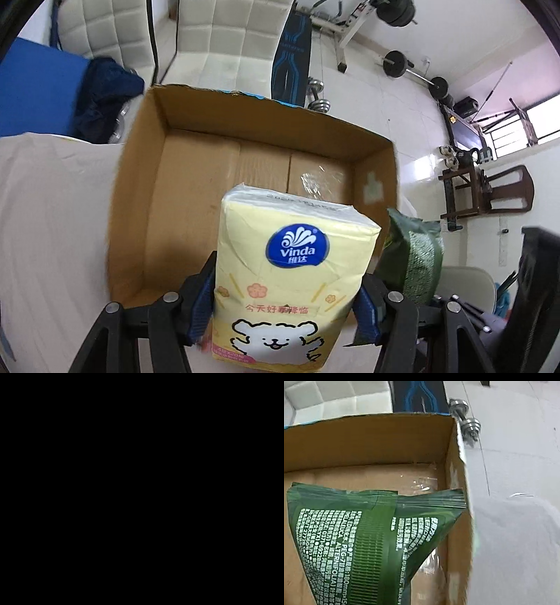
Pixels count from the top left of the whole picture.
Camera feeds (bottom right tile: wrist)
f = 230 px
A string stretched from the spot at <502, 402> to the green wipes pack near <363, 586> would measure 162.4 centimetres.
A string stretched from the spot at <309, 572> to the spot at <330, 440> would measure 24.4 centimetres.
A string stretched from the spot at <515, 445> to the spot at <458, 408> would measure 37.9 centimetres.
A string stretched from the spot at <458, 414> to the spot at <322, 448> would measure 112.2 centimetres.
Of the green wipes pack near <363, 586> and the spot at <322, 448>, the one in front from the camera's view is the green wipes pack near <363, 586>.
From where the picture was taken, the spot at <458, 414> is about 127.8 centimetres away.
